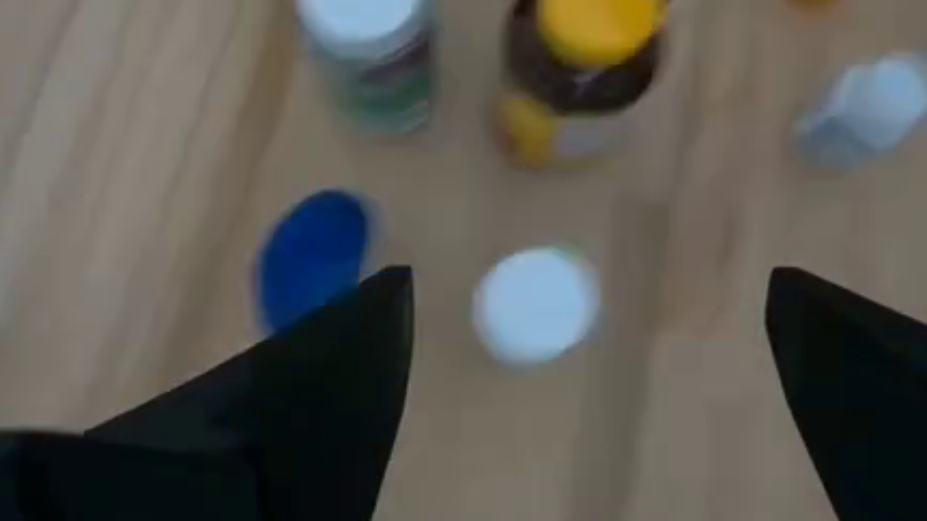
* **fingertip plane to the blue cap at (315,261):** 15.2 centimetres.
* **pre-approach TCP alignment for the white cap at (536,306):** 1.1 centimetres left; 8.8 centimetres down.
* **the blue cap at (315,261) left-right relation to gripper:** Left.
